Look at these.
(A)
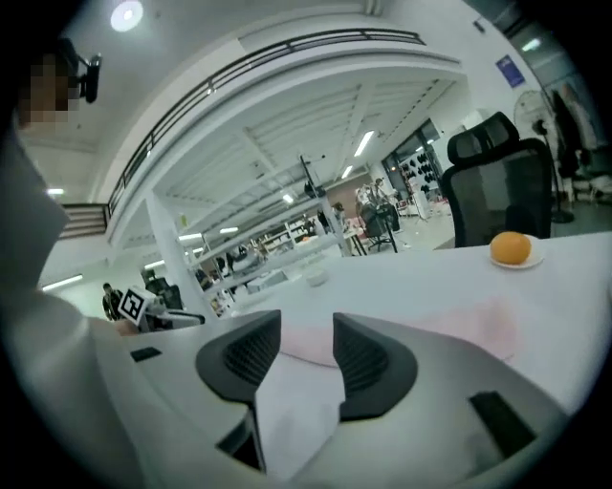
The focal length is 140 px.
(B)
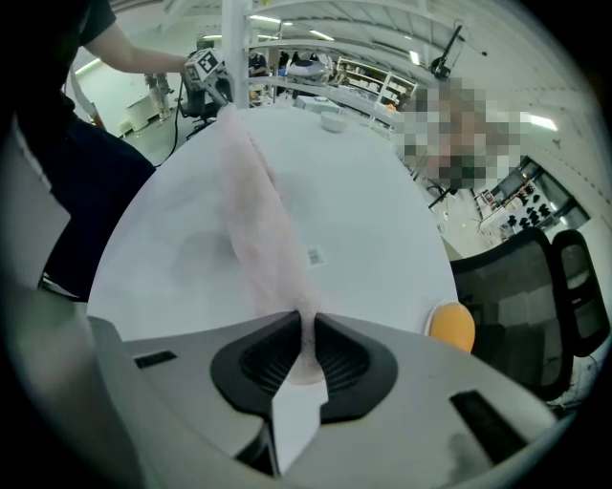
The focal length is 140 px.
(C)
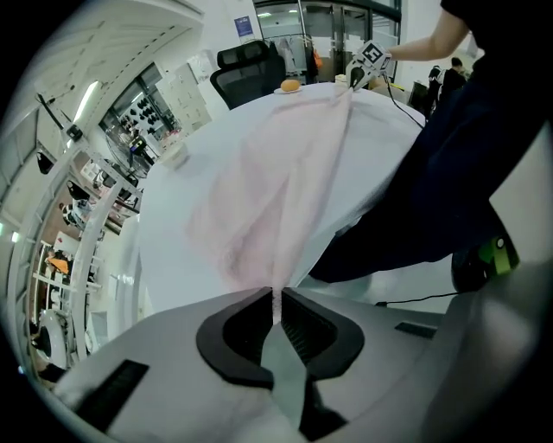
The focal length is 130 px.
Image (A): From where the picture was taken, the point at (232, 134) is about 6 feet away.
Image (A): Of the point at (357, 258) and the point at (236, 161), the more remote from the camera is the point at (236, 161).
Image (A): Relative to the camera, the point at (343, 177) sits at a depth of 14 feet.
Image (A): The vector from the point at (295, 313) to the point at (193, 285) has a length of 7 feet.
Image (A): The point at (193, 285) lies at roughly 5 feet from the camera.
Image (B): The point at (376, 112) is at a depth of 3 feet.
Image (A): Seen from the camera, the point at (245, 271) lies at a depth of 5 feet.
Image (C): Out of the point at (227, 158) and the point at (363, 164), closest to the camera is the point at (363, 164).
